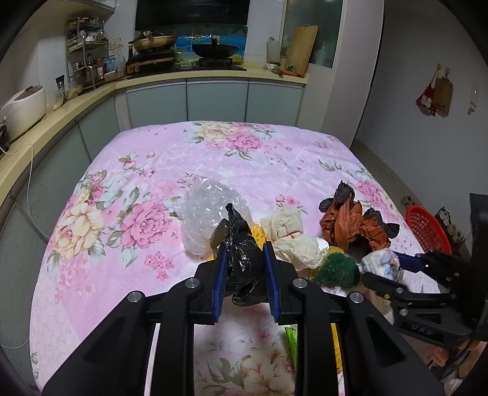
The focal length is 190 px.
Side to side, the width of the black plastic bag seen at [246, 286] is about 0.021 m.
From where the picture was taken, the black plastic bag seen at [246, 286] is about 0.107 m away.
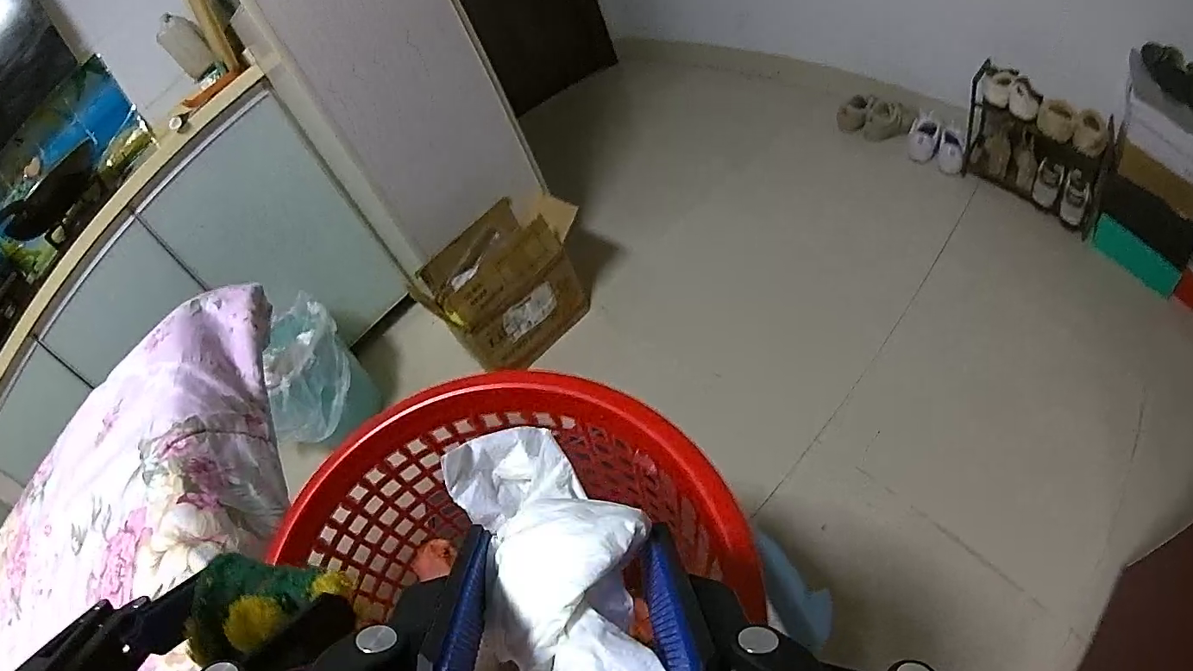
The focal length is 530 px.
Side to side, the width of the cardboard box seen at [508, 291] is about 0.313 m.
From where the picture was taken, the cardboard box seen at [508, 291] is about 0.991 m away.
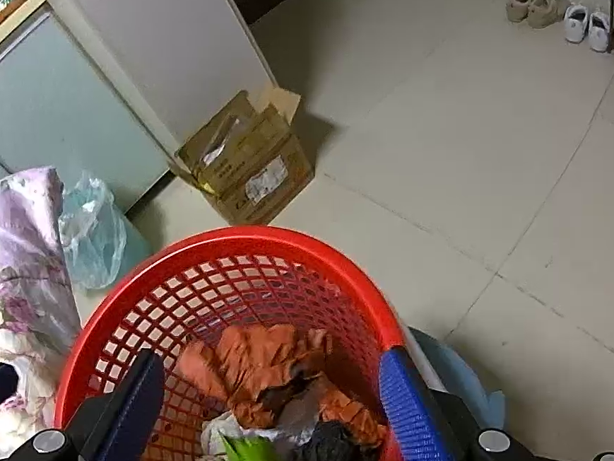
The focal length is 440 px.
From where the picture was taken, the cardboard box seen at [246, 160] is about 1.029 m away.
